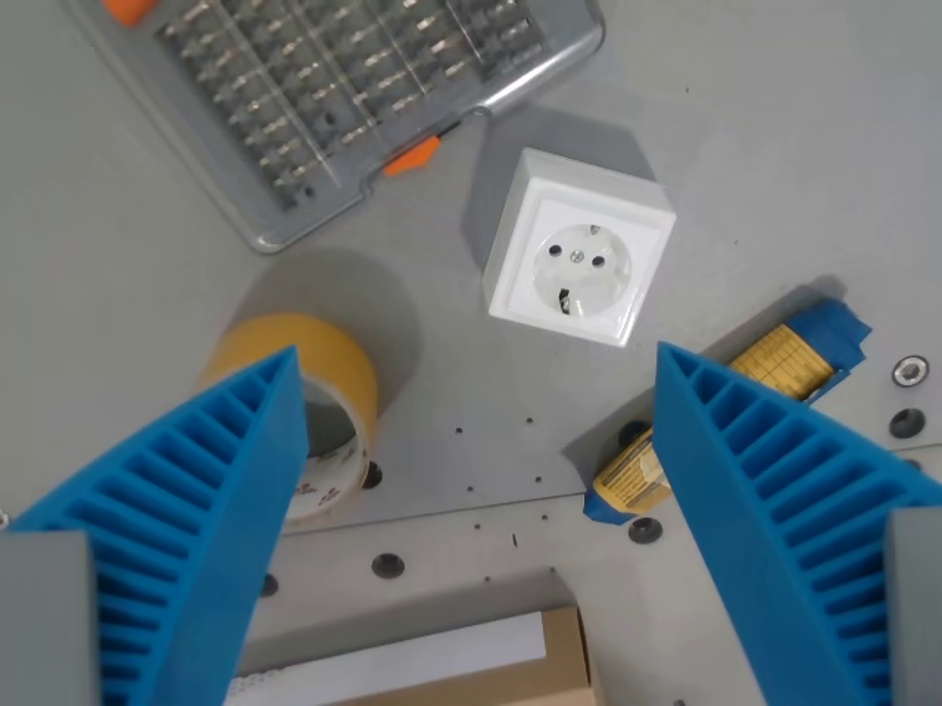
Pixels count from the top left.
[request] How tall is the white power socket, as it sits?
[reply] About 50 mm.
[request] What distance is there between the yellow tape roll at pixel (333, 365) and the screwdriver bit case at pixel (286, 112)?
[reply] About 108 mm.
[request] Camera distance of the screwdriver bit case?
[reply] About 361 mm.
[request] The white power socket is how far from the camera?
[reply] About 371 mm.
